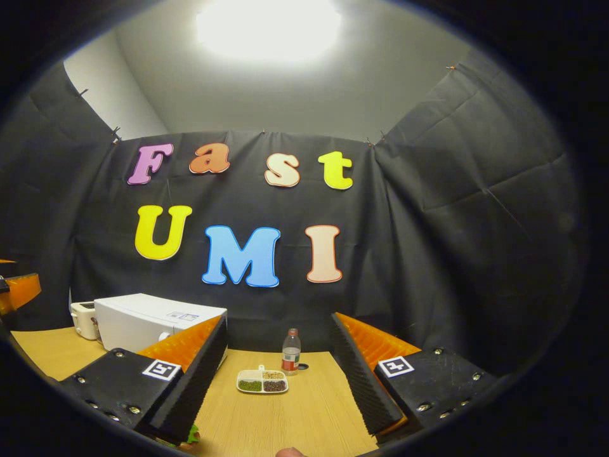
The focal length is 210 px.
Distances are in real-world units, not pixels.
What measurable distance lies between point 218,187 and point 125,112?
1.828 meters

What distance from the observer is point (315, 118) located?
208.8 centimetres

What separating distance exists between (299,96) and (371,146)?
1257 mm

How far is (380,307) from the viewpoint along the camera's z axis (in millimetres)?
849

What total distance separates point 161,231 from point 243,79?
193.0 cm

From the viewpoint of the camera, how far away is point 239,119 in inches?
82.69

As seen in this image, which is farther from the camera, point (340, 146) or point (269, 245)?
point (340, 146)

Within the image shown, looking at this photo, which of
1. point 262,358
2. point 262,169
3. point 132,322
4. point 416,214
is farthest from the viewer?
point 262,169

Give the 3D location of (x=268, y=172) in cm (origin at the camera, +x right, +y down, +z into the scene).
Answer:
(-18.4, -33.0, 101.5)

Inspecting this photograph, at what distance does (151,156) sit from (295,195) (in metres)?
0.930

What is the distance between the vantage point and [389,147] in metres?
1.014

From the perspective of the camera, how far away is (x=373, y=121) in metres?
2.052

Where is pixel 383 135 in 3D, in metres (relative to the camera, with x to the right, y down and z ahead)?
(0.511, -0.647, 1.085)

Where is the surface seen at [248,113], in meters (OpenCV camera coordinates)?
(-0.608, -1.570, 2.027)

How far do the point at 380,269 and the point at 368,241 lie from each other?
6.50 inches

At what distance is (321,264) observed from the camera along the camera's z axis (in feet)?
2.982

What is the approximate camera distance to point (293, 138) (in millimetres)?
1133

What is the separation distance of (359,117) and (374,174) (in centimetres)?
148.1

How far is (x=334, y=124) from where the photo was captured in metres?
2.163

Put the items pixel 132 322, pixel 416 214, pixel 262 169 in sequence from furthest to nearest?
pixel 262 169
pixel 416 214
pixel 132 322

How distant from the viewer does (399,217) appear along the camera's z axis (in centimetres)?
89.7

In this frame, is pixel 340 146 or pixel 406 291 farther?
pixel 340 146

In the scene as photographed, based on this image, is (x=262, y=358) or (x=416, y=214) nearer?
(x=262, y=358)
